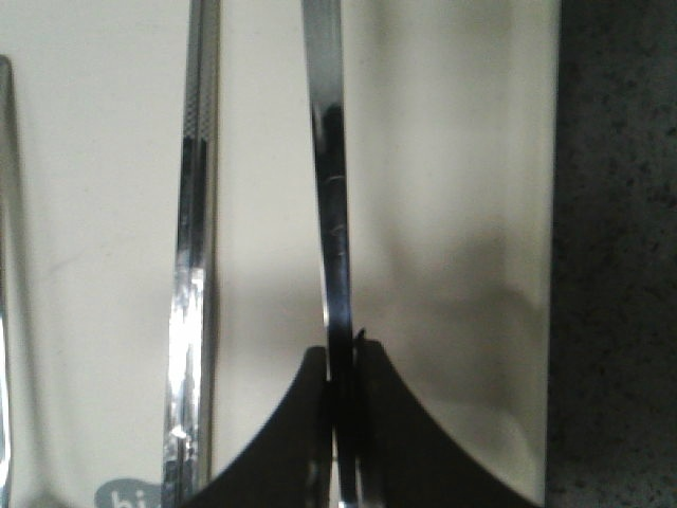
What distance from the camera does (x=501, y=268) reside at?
0.434 ft

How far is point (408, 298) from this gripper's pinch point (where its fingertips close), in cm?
3.2

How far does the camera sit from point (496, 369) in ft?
0.443

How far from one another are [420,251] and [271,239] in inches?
1.63

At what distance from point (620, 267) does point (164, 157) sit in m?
0.125

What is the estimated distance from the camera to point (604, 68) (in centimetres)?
12.7

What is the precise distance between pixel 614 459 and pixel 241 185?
0.121 metres

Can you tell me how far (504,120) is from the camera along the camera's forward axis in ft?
0.423

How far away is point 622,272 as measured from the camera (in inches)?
5.07

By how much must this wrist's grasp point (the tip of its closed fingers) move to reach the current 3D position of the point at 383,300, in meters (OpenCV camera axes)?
(0.010, -0.016, 0.024)

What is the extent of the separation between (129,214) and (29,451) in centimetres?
8.5

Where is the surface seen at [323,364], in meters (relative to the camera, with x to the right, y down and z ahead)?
(-0.002, 0.024, 0.102)

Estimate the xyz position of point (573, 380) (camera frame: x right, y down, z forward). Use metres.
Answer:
(0.060, 0.035, 0.133)

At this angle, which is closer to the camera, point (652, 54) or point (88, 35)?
point (652, 54)

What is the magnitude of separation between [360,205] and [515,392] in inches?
2.47

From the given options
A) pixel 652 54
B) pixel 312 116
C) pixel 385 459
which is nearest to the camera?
pixel 385 459

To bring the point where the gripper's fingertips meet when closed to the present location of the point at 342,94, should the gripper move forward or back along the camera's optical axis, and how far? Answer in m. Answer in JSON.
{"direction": "back", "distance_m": 0.019}

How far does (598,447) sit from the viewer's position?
13.3cm

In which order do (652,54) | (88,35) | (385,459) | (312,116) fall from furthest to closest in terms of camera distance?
1. (88,35)
2. (652,54)
3. (312,116)
4. (385,459)

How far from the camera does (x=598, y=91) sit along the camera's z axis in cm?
12.7

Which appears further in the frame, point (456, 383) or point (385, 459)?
point (456, 383)

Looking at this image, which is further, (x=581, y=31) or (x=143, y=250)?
(x=143, y=250)

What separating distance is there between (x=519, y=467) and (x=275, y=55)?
12.6 centimetres

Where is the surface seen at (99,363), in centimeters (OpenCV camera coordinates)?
(-7.2, 3.7, 16.0)

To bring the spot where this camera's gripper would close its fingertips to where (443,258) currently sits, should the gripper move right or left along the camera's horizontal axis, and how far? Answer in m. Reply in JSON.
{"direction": "right", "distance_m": 0.025}

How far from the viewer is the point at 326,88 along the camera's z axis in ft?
0.322

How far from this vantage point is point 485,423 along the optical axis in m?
0.137
